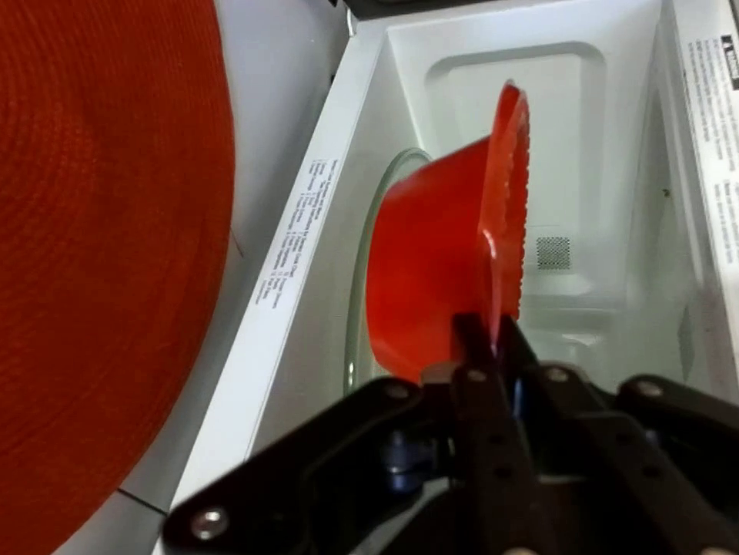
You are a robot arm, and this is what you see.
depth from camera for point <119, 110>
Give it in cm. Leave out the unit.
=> 26.4
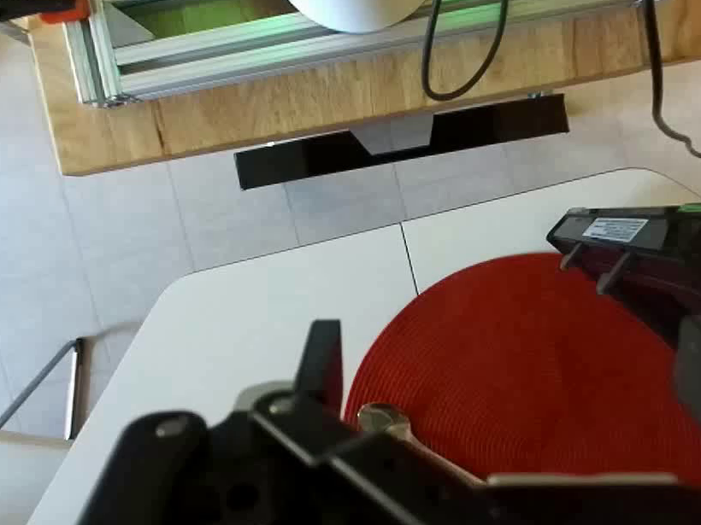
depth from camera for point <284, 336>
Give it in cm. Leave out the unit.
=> 59.3
